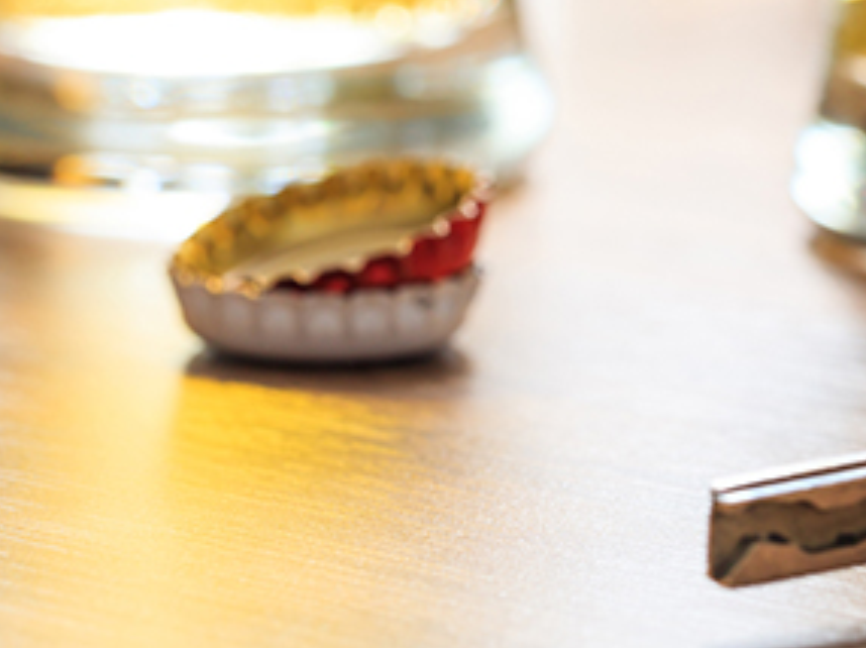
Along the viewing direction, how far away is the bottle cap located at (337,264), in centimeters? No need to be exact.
About 40 cm from the camera.

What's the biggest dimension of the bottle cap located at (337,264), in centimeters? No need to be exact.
Estimated 3 cm.

